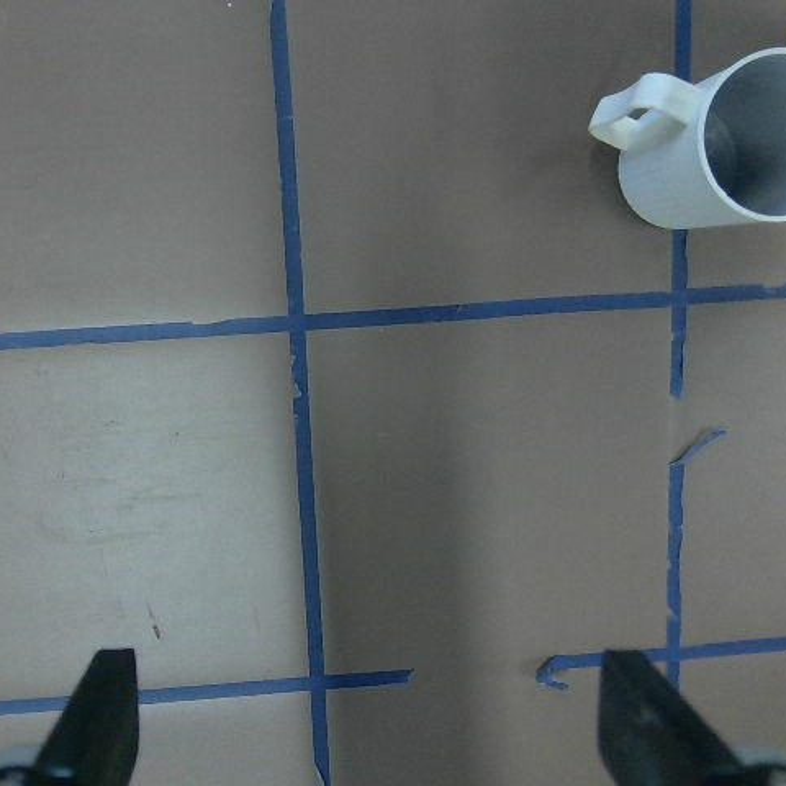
Query: In gripper-forward terms, how far away is the cup at (722, 151) from the tips in cm?
Result: 32.0cm or so.
Query: How far across, left or right, is the cup at (722, 151) from the jaws in cm?
Result: About 23.8cm right.
Query: In the wrist camera, up or down from the end effector centerline, how far is the cup at (722, 151) in cm?
Result: Moving 17.0cm up aligns it.
